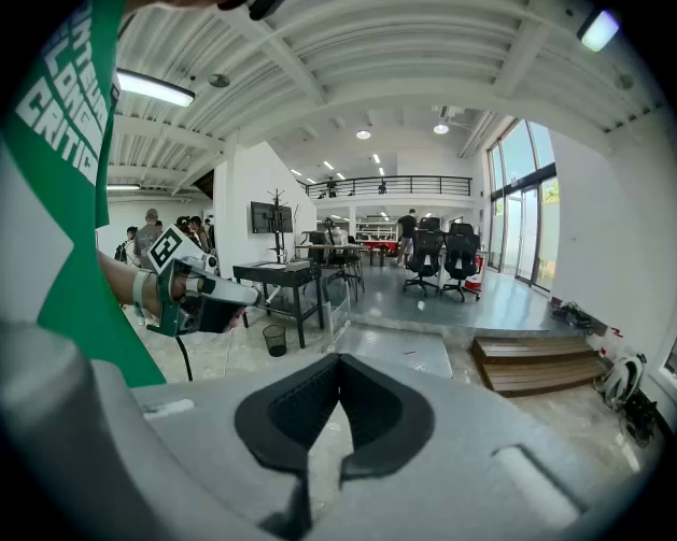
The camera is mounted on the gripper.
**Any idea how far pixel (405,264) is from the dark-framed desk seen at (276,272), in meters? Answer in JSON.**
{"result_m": 2.09}

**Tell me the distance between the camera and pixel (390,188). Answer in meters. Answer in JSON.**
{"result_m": 6.73}

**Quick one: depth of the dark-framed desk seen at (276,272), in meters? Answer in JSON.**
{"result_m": 1.54}

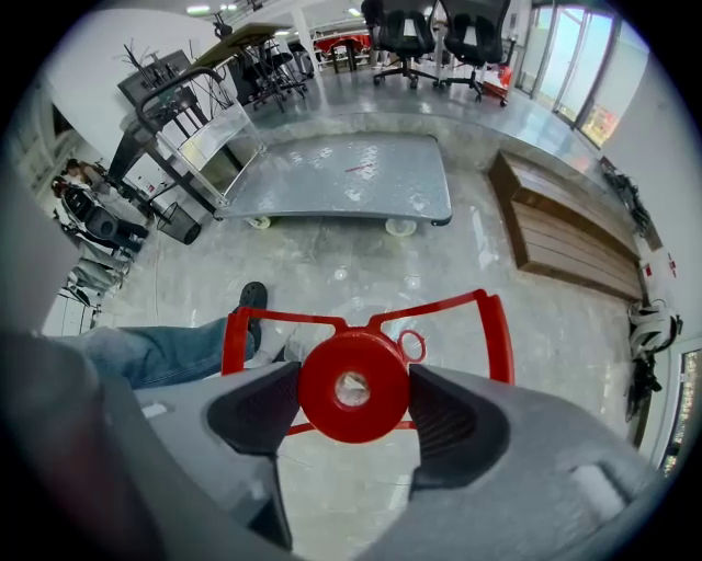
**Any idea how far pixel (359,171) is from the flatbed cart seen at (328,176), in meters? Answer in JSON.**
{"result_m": 0.13}

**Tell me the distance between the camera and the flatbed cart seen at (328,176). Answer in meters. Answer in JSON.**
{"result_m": 0.62}

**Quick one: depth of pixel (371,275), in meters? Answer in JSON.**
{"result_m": 0.65}

